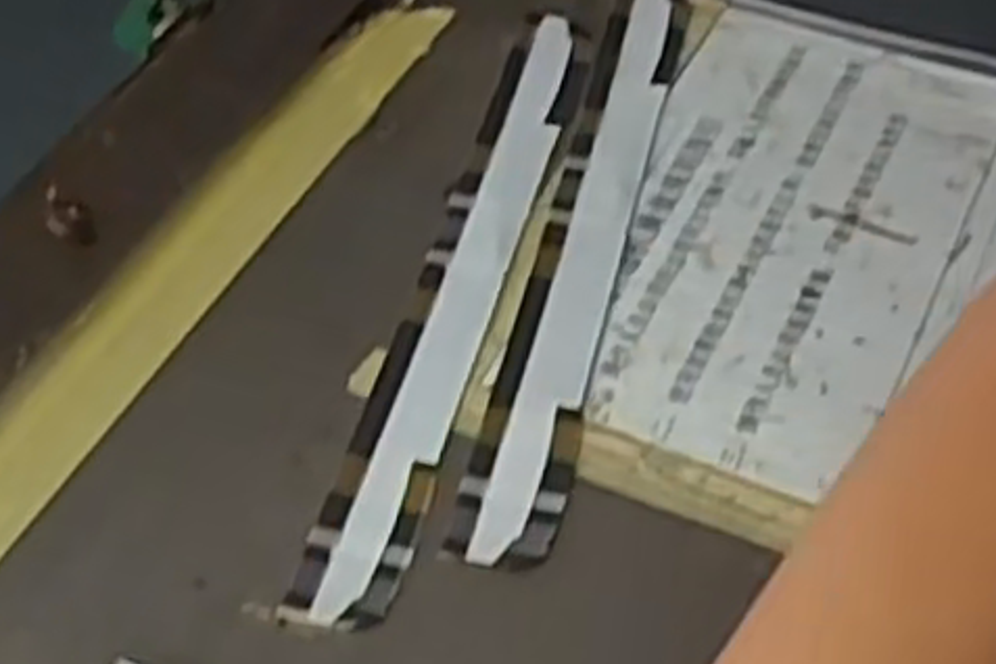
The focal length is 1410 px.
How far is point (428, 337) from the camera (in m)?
0.454
